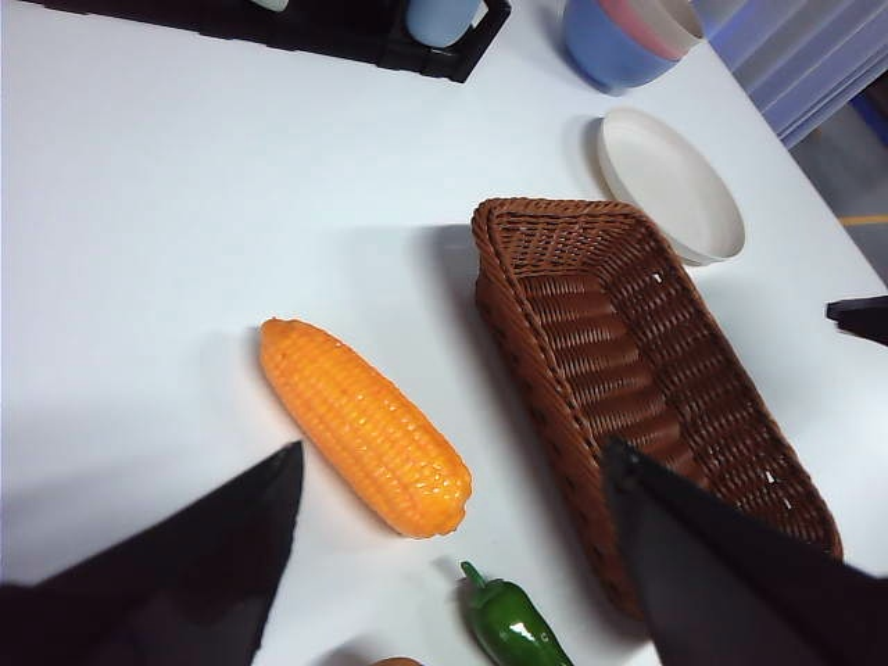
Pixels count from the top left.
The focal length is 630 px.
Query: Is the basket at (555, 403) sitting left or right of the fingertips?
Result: Right.
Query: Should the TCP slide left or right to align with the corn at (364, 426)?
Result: Left.
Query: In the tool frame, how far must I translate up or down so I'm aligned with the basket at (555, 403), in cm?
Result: 8.5 centimetres down.
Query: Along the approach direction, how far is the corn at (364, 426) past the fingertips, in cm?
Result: Approx. 14.7 centimetres.
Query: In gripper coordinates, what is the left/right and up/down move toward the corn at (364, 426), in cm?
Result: 4.2 centimetres left, then 7.3 centimetres down.
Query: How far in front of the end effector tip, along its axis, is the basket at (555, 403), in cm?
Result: Approx. 19.5 centimetres.
